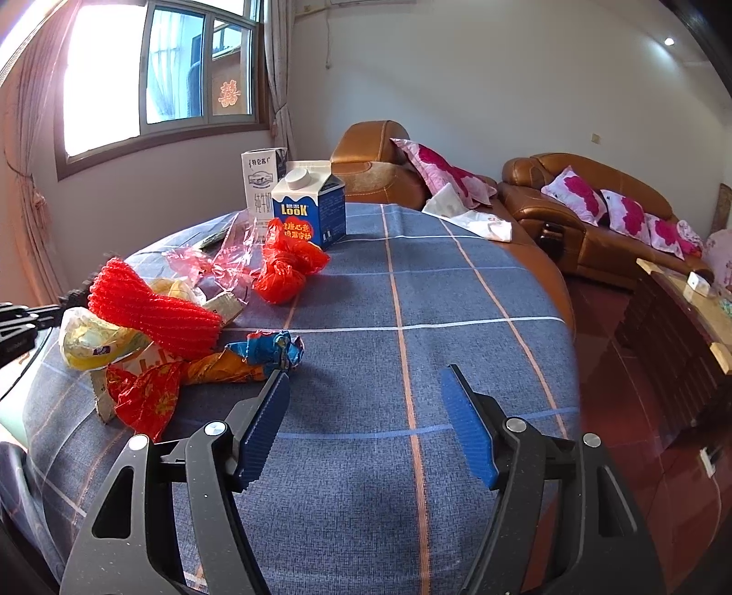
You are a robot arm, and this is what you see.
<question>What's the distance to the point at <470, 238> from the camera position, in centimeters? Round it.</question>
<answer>36 cm</answer>
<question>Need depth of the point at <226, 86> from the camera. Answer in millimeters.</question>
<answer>1509 mm</answer>
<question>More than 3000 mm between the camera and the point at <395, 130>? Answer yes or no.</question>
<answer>No</answer>
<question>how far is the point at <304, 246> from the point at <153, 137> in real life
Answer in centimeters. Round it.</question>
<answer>156 cm</answer>
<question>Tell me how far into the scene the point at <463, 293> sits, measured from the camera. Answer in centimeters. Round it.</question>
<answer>25 cm</answer>
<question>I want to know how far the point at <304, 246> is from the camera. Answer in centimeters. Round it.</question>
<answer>27 cm</answer>
